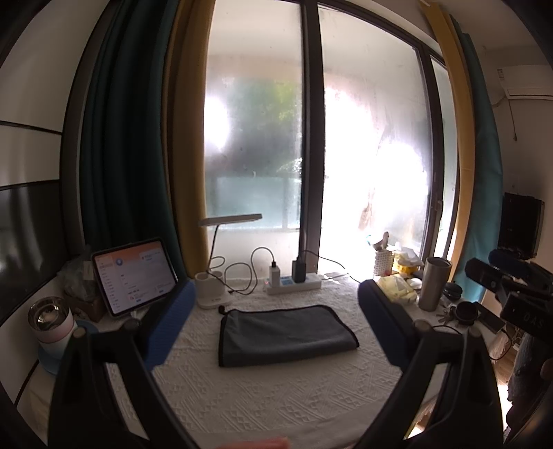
1. Tell me the distance between the camera and the spot at pixel (117, 88). In centimeters, please. A rough figure will do. Return JSON.
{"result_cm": 42}
2. Need the farther of the spot at pixel (394, 265) and the spot at pixel (269, 377) from the camera. Return JSON.
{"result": "spot at pixel (394, 265)"}
3. Give a pixel on the white textured tablecloth, and its distance along the optical axis in centimeters. Return JSON.
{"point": [277, 397], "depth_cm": 28}
4. Could you estimate how far the dark grey towel is from the camera (centimeters)? A rough figure will do. Return JSON.
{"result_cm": 45}
5. Find out if the lit tablet is farther than 20 centimetres from the camera
Return JSON.
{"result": true}
6. Find a white desk lamp and give the pixel. Return JSON.
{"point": [218, 275]}
